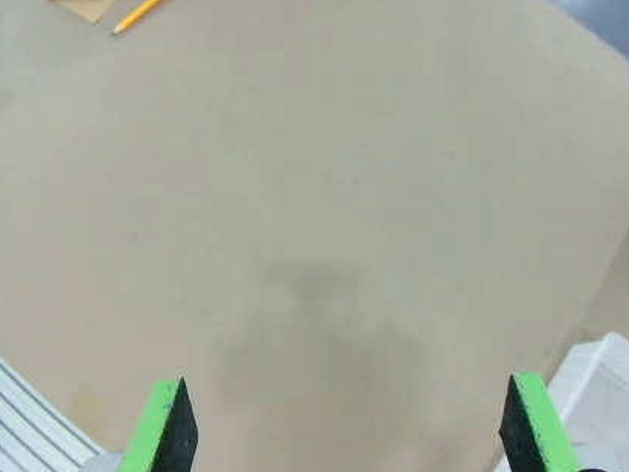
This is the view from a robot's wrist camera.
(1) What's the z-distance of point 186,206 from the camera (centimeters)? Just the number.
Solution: 47.2
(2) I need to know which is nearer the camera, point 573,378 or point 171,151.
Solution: point 573,378
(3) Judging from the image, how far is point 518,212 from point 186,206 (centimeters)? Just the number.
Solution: 29.1
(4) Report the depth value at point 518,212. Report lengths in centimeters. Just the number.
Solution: 46.6
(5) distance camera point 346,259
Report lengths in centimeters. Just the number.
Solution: 46.3
